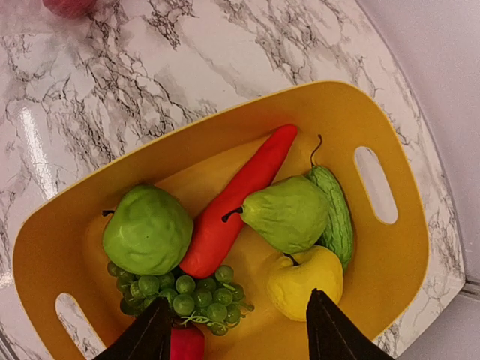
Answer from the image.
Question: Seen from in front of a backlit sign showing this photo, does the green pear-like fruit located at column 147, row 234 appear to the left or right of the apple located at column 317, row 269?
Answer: left

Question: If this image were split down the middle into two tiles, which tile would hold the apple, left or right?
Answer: right

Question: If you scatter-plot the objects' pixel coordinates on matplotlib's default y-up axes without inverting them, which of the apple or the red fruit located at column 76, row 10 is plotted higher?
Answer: the apple

